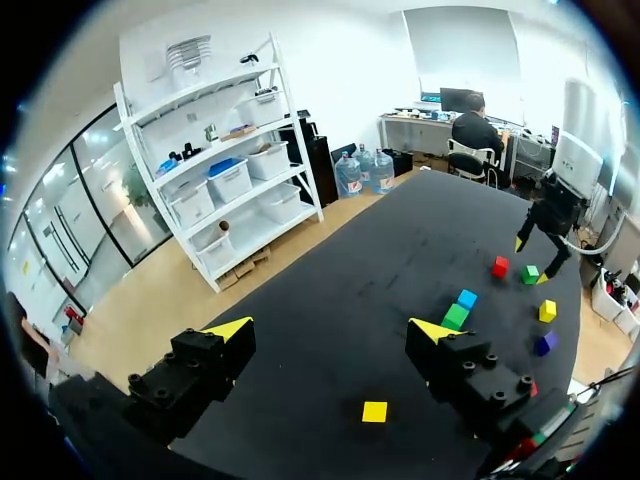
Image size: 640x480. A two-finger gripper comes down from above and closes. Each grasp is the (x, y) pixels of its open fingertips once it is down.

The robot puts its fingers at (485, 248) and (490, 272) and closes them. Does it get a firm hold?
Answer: No

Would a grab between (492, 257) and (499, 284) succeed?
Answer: Yes

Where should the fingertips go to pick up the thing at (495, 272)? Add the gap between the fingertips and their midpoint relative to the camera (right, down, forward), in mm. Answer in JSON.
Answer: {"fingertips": [[488, 265], [508, 274]], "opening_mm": 54, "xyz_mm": [364, 55, 344]}

